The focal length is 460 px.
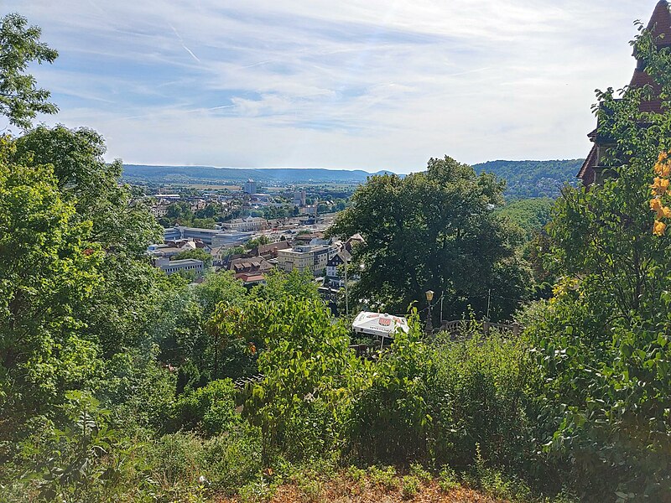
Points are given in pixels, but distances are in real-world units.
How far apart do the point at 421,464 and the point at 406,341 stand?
52.9 inches

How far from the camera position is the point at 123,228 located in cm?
1120

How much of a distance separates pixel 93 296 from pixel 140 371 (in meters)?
3.92

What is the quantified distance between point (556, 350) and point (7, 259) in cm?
716

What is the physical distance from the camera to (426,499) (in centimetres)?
432

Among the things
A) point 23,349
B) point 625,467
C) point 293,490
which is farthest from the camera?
point 23,349

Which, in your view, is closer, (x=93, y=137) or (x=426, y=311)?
(x=93, y=137)

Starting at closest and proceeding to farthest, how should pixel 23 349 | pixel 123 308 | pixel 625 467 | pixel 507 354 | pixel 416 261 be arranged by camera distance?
1. pixel 625 467
2. pixel 507 354
3. pixel 23 349
4. pixel 123 308
5. pixel 416 261

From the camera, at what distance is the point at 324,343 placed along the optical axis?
215 inches

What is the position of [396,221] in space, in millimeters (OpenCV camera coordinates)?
(2788, -1365, 21094)

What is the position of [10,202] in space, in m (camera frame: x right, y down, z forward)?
(-4.71, -0.71, 6.67)

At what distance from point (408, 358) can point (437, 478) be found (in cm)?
125

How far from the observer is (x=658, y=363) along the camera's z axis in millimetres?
2764

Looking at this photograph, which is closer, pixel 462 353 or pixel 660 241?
pixel 660 241

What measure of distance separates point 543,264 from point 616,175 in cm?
221

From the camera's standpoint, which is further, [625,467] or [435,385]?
[435,385]

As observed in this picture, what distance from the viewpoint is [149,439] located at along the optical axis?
770 cm

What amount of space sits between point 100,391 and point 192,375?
5108 mm

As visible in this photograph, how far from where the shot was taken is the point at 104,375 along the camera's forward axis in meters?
8.76

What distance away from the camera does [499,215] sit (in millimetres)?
21766

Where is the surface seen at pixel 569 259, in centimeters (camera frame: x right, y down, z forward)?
(262, 9, 515)

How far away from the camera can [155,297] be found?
1201 cm

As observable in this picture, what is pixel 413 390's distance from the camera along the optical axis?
4.98 meters
